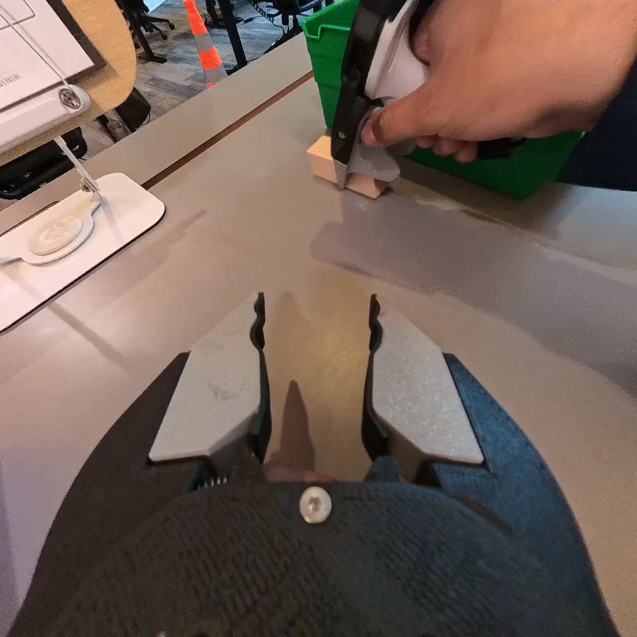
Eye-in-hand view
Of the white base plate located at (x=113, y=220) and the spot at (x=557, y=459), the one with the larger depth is the white base plate located at (x=113, y=220).
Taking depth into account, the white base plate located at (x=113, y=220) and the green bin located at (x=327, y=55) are 307 mm apart.
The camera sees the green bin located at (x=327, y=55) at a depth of 284 mm.
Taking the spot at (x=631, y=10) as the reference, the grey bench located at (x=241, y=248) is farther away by 166 mm.
